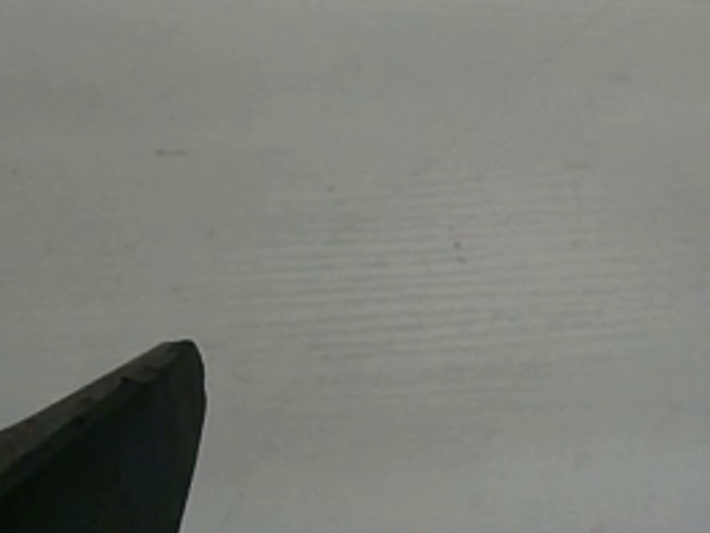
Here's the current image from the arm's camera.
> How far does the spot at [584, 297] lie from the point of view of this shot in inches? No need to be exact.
Approximately 13in.
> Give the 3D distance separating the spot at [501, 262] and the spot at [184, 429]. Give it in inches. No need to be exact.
It comes to 8in.
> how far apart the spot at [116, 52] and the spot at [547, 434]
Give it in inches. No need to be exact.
Best guess: 7in.
